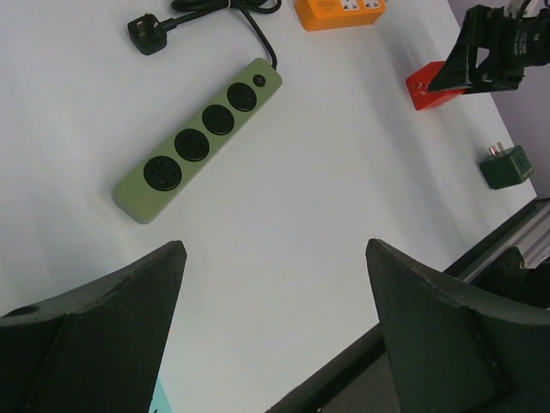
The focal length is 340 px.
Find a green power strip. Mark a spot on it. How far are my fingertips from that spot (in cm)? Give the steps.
Where the fingertips would meet: pixel (270, 243), depth ≈ 14.9 cm
Green power strip: pixel (163, 174), depth ≈ 33.4 cm
Ahead = object depth - fingertip depth = 33.4 - 14.9 = 18.5 cm
Right of the fingertips ≈ -10.8 cm
Down from the fingertips ≈ -4.7 cm
Distance = sqrt(ahead^2 + right^2 + down^2) = sqrt(18.5^2 + (-10.8)^2 + (-4.7)^2) = 21.9 cm
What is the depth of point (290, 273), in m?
0.405
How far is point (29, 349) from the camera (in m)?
0.058
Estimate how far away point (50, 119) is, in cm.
32.9
